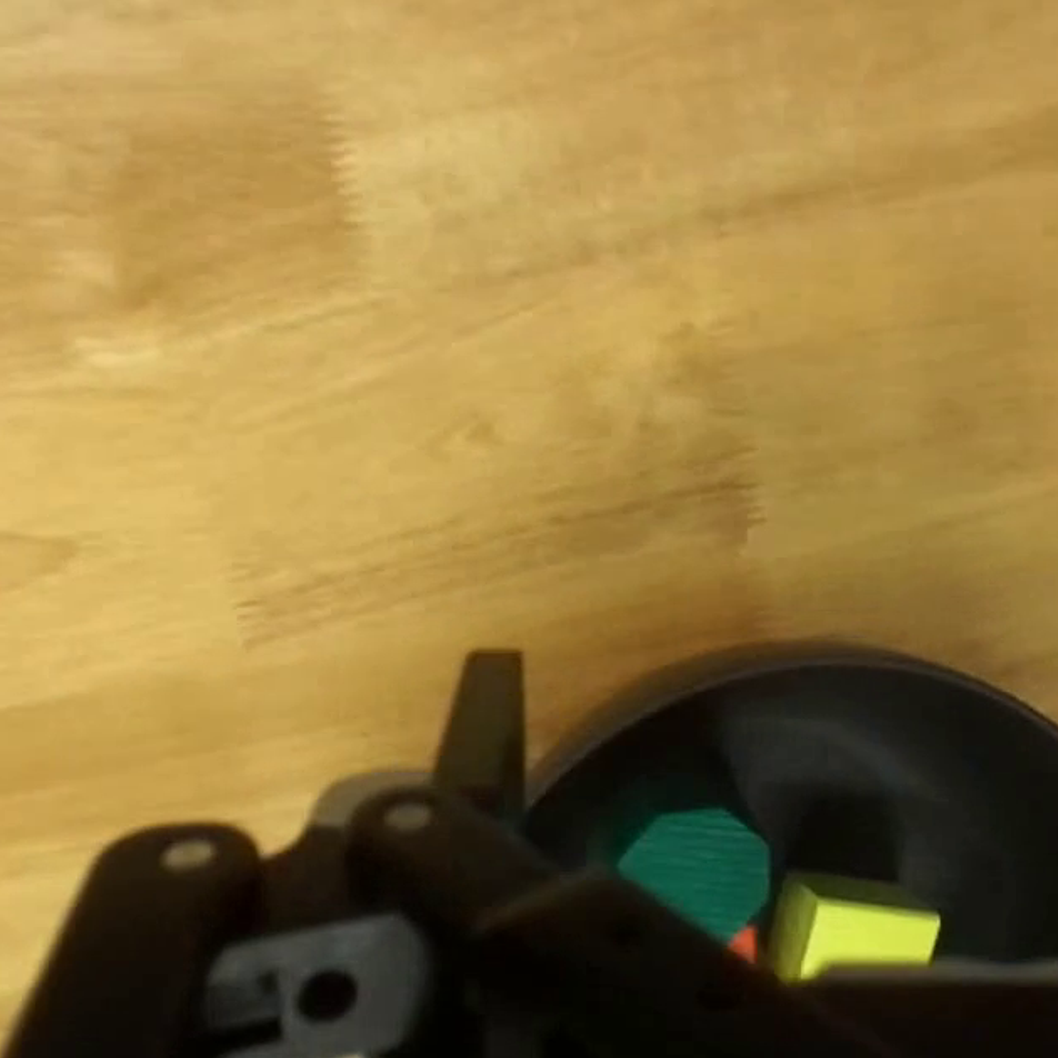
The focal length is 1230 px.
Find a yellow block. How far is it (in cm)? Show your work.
Location: (848, 919)
Opposite edges: (773, 927), (939, 927)
Apparent size = 939 - 773 = 166 px
Physical size ≈ 4.1 cm
Depth = focal length * physical size / apparent size = 1230 * 4.1 / 166 = 30.4 cm
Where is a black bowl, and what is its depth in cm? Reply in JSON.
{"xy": [900, 776], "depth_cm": 32.1}
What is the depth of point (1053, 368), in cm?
31.5
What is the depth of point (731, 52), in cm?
28.8
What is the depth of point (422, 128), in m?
0.28
